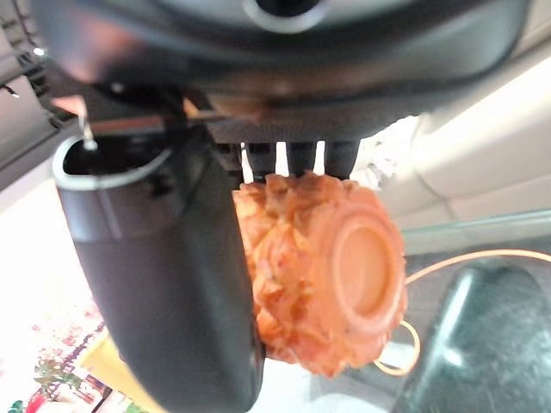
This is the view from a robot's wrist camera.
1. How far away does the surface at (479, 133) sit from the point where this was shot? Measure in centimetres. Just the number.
44.6
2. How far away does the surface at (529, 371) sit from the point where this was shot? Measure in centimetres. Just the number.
16.7
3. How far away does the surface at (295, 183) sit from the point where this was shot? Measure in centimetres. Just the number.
10.2
